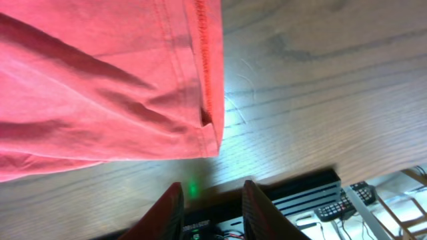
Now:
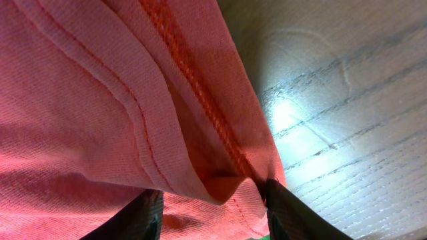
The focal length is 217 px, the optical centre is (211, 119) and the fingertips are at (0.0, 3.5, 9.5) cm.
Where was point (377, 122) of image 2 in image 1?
[262, 117]
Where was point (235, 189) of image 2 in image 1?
[206, 125]
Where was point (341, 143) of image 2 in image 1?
[248, 122]
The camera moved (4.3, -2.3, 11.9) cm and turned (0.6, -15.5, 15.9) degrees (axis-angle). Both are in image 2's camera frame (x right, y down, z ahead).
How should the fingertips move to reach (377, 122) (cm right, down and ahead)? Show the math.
Match in image 1: (262, 117)
Lens distortion: small
Without the rotation = (262, 117) rotated by (-0.6, 15.5, -15.9) degrees = (326, 95)
Parallax in x = 326 - 377 = -51 px
Pixels from centre = 326 - 211 = 115 px
Depth = (focal length * move right - pixels from centre * move ahead) / parallax = (217 * 4.3 - 115 * 11.9) / (-51) = (933.1 - 1368.5) / (-51) = -435.4 / (-51) = 8.5 cm
Right of the camera = (x - centre x) * depth / focal length = (377 - 211) * 8.5 / 217 = 6.5 cm
Down from the camera = (y - centre y) * depth / focal length = (122 - 119) * 8.5 / 217 = 0.1 cm
Offset = (right, down, depth) - fingertips = (6.5, 0.1, 8.5) - (0.0, 3.5, 9.5) = (6.5, -3.4, -1.0) cm
Would the fingertips close on that exact spot? no
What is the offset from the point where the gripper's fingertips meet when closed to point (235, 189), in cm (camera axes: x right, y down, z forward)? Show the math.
Match in image 1: (206, 125)
Lens distortion: small
Without the rotation = (206, 125) rotated by (-0.6, 15.5, -15.9) degrees = (267, 120)
Parallax in y = 120 - 189 = -69 px
Pixels from centre = 120 - 119 = 1 px
Depth = (focal length * move down - pixels from centre * move ahead) / parallax = (217 * (-2.3) - 1 * 11.9) / (-69) = (-499.1 - 11.9) / (-69) = -511 / (-69) = 7.4 cm
Right of the camera = (x - centre x) * depth / focal length = (235 - 211) * 7.4 / 217 = 0.8 cm
Down from the camera = (y - centre y) * depth / focal length = (189 - 119) * 7.4 / 217 = 2.4 cm
Offset = (right, down, depth) - fingertips = (0.8, 2.4, 7.4) - (0.0, 3.5, 9.5) = (0.8, -1.1, -2.1) cm
Would the fingertips close on that exact spot? no
